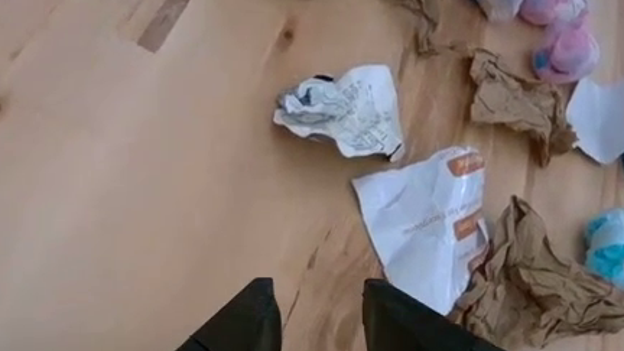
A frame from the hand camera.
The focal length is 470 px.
Prompt: To move toward the brown paper scrap at pixel (517, 103), should the gripper go up or down in the image?
Response: up

Prompt: where is the white paper scrap at pixel (418, 198) relative to the brown paper scrap at pixel (517, 103) in camera left/right, up/down, forward/back terms? Report lengths in metres. Count right and down and forward as positive.
Response: [-0.079, 0.062, -0.055]

